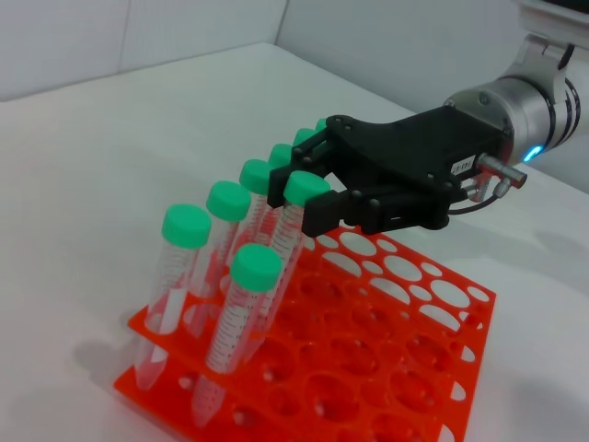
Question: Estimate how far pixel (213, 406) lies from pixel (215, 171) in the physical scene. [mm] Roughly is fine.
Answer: Just about 291 mm.

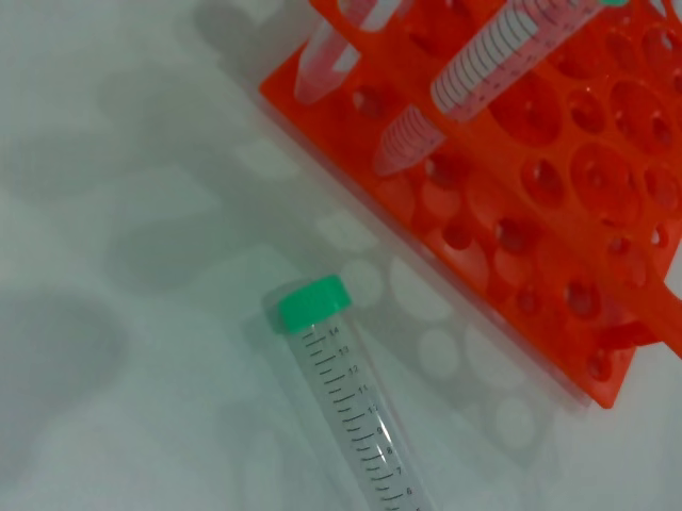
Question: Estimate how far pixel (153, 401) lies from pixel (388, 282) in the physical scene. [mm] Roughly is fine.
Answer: Just about 86 mm.

